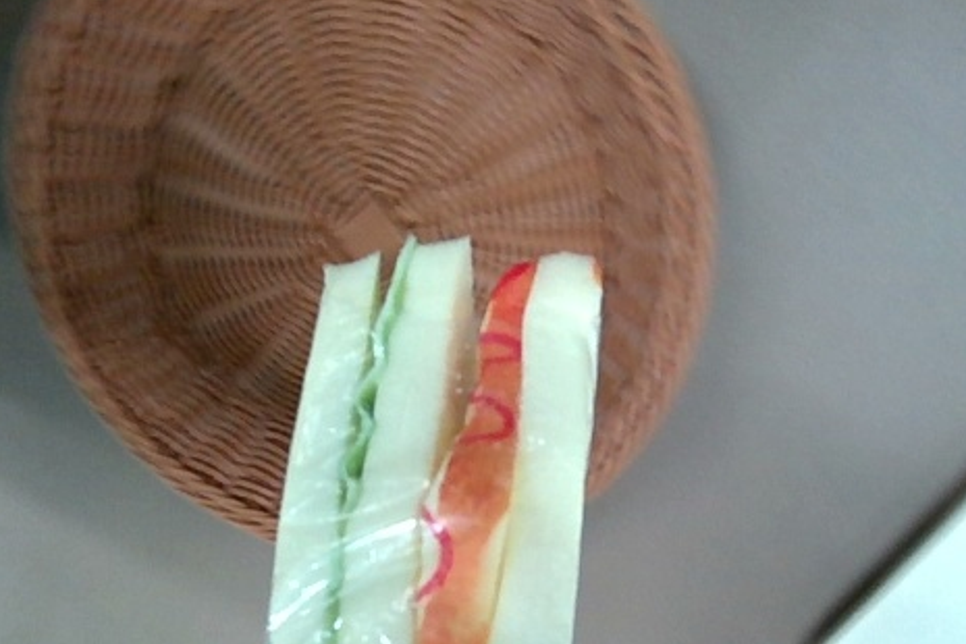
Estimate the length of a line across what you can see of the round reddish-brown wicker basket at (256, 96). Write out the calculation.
Physical span ≈ 29.2 cm
Edge pixels: (17, 225), (713, 225)
Span in the image = 713 − 17 = 696 px
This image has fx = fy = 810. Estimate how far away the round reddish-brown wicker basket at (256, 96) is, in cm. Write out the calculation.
Distance from the camera = focal length × physical span ÷ span in the image = 810 × 29.2 ÷ 696 = 34.0 cm
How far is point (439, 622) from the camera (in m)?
0.121
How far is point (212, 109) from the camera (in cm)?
35.4
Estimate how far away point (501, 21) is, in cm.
32.4
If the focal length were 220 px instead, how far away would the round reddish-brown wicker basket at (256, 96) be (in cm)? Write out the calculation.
Distance from the camera = focal length × physical span ÷ span in the image = 220 × 29.2 ÷ 696 = 9.2 cm
